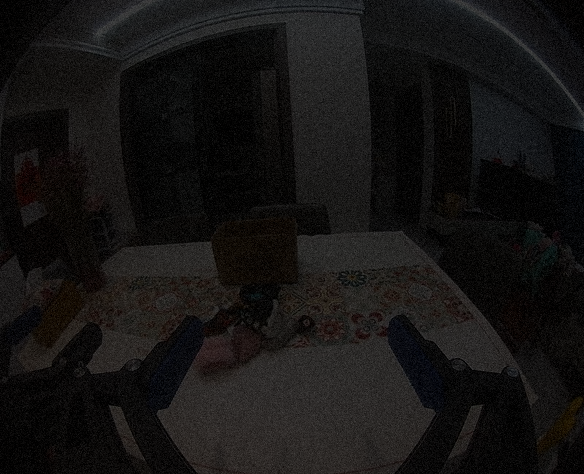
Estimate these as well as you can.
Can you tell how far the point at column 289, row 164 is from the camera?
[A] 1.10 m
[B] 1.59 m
[B]
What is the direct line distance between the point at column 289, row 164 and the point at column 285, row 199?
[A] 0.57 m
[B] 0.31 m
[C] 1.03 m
[B]
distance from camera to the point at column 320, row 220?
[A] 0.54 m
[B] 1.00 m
[B]
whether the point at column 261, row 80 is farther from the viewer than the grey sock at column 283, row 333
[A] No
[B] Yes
[B]
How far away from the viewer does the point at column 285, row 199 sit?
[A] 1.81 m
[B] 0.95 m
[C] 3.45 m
[A]
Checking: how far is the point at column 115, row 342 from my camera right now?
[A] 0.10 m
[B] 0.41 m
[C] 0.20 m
[B]
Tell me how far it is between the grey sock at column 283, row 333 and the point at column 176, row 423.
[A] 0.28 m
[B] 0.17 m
[A]
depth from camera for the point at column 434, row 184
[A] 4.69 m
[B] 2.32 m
[B]
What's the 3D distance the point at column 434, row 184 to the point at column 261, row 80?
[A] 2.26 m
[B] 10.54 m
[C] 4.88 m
[A]
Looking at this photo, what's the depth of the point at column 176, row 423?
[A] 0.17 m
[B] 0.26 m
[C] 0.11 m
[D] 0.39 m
[B]
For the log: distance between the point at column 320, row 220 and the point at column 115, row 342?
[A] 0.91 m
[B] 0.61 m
[A]
